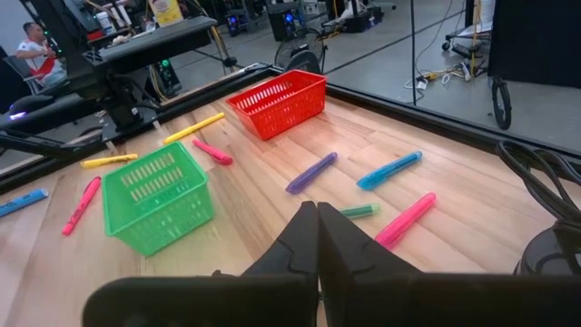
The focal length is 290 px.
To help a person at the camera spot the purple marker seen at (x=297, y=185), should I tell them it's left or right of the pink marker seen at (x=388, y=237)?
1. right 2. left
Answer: 2
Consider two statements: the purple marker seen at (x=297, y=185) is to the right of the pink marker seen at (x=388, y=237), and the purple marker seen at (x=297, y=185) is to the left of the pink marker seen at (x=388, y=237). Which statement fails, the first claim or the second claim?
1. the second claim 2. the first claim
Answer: 2
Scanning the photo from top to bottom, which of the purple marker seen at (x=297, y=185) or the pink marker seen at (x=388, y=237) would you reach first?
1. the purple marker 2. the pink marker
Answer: 1
